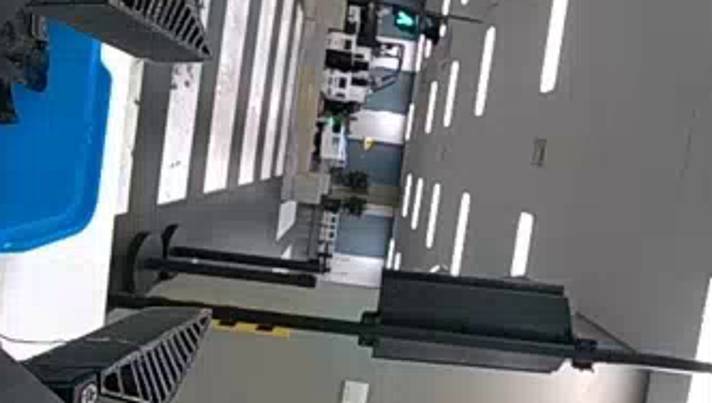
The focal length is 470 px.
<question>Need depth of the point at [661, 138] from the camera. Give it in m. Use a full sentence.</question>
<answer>In this image, the depth of the point at [661, 138] is roughly 2.508 meters.</answer>
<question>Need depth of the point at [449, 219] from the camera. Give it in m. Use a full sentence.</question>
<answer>In this image, the depth of the point at [449, 219] is roughly 7.452 meters.</answer>
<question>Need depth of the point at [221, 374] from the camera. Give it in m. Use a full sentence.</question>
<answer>In this image, the depth of the point at [221, 374] is roughly 2.409 meters.</answer>
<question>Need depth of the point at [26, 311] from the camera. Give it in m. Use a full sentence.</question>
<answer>In this image, the depth of the point at [26, 311] is roughly 0.419 meters.</answer>
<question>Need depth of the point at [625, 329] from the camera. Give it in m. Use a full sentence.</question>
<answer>In this image, the depth of the point at [625, 329] is roughly 2.639 meters.</answer>
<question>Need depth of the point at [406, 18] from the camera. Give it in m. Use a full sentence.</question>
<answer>In this image, the depth of the point at [406, 18] is roughly 8.353 meters.</answer>
